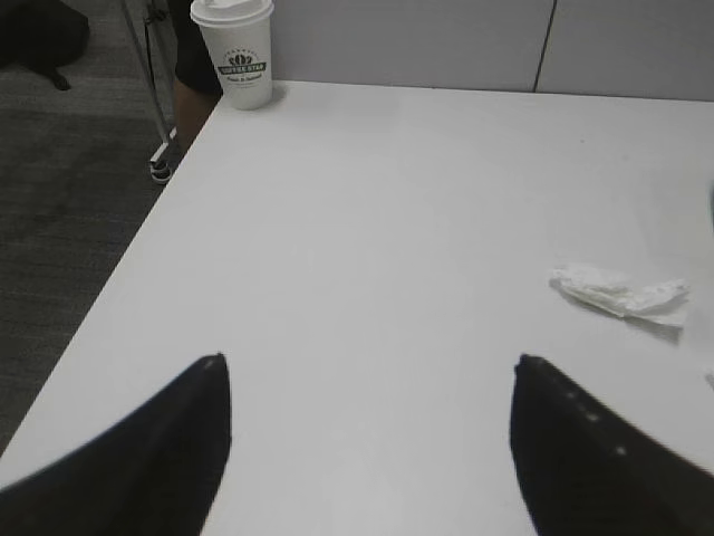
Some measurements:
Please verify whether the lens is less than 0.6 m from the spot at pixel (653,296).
yes
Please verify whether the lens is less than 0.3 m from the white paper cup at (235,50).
no
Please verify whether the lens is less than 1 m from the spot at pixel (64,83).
no
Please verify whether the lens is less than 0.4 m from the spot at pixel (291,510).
yes
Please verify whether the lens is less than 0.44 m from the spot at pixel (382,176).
no
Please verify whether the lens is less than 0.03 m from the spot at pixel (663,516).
no
